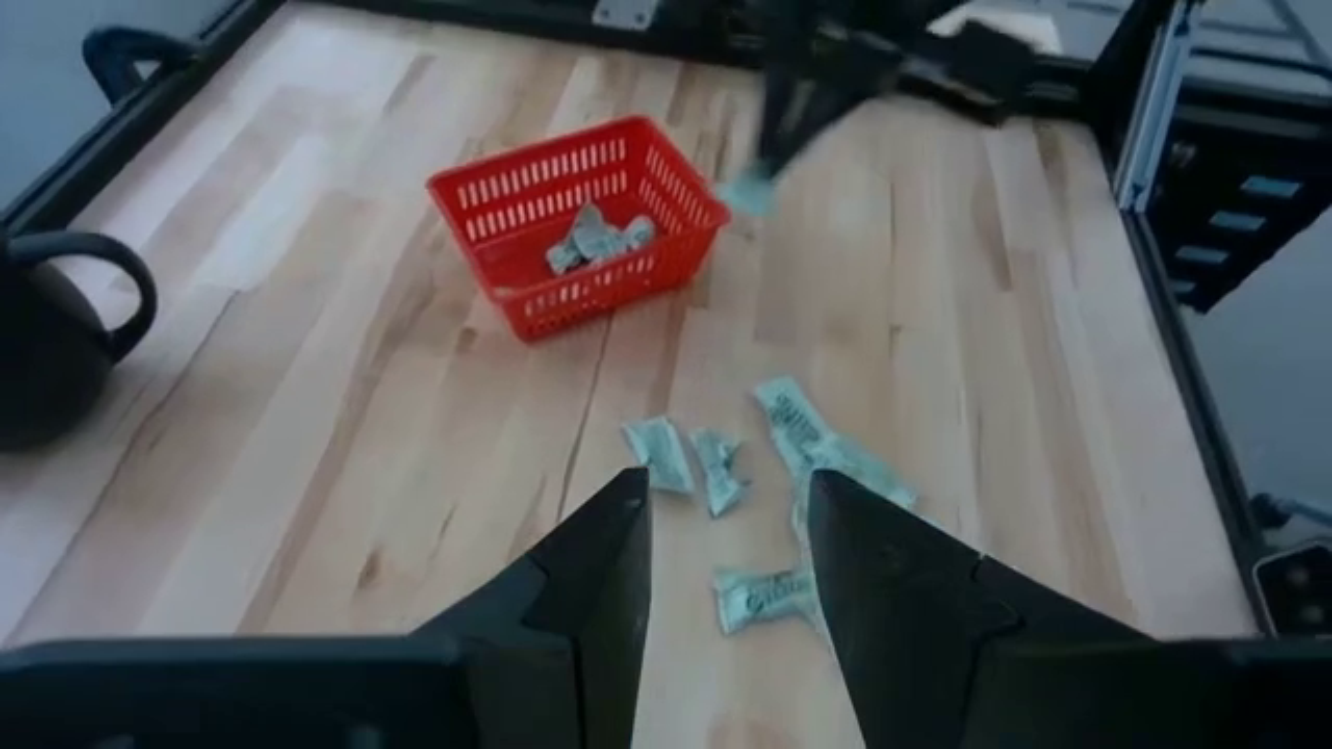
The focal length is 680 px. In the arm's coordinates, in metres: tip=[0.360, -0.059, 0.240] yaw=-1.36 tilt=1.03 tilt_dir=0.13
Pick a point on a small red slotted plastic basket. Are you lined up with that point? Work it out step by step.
Small red slotted plastic basket: pixel (510, 196)
Going straight down, the gripper lands: below the image
Error right in the image ≈ -0.093 m
Error up in the image ≈ 0.311 m
Image right, in the arm's axes = (cos(yaw), sin(yaw)) = (cos(-1.36), sin(-1.36)) = (0.209, -0.978)
Image up, in the arm's axes = (-sin(yaw), cos(yaw)) = (0.978, 0.209)
Move = error right × image right + error up × image up = -0.093 × (0.209, -0.978) + 0.311 × (0.978, 0.209) = (0.285, 0.156) m
Goal = tip + move = (0.360, -0.059) + (0.285, 0.156) = (0.645, 0.097) m
Length of the move = √(0.285² + 0.156²) = 0.325 m
Lined up (within 0.02 m)? 0.325 ≥ 0.02, so no
